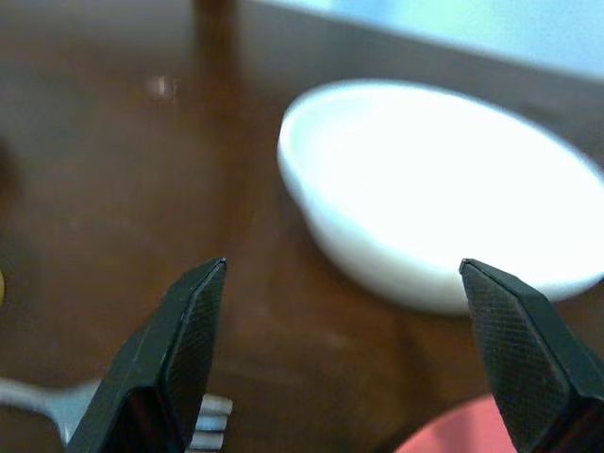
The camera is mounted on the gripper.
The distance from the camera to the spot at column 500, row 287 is 9 centimetres.
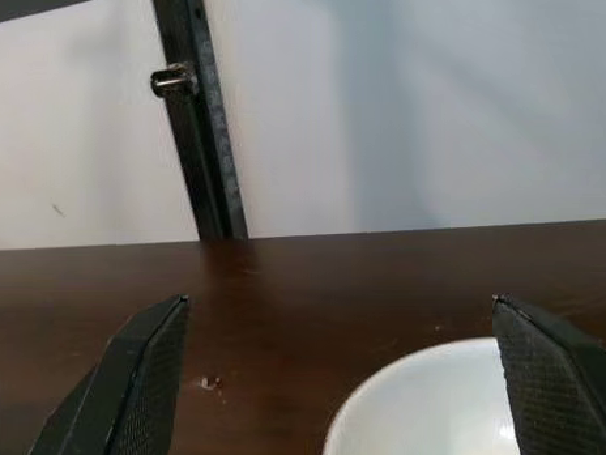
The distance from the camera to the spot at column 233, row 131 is 82 centimetres.
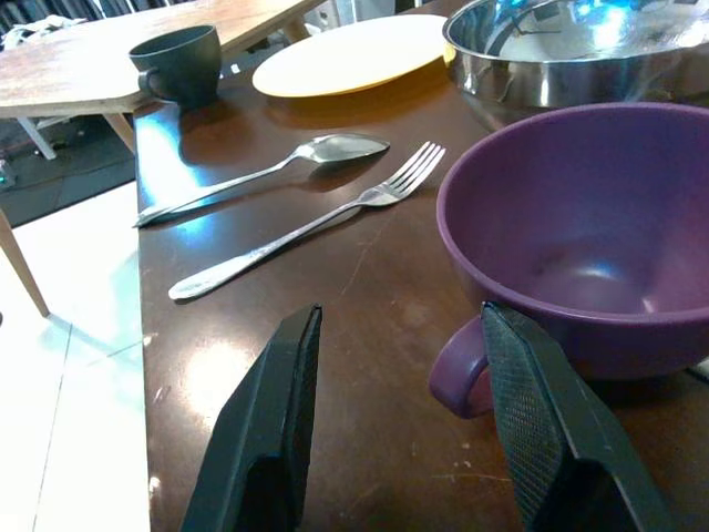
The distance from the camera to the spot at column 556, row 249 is 19 centimetres.
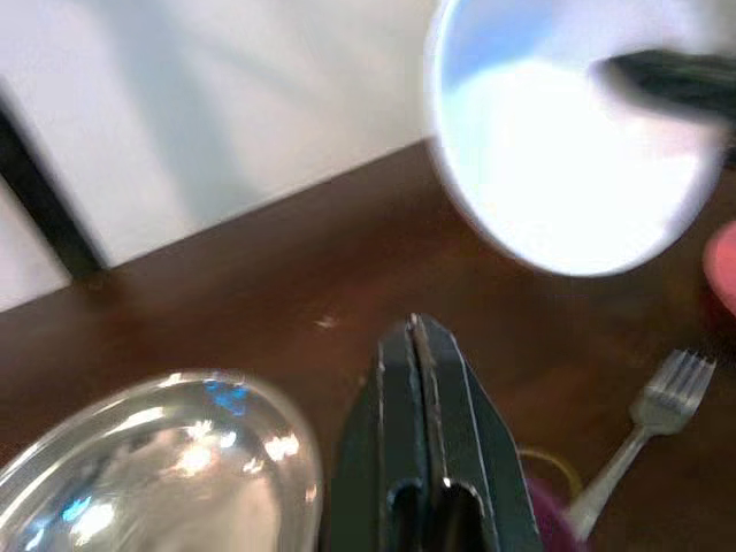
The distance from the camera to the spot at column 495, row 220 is 21 centimetres.
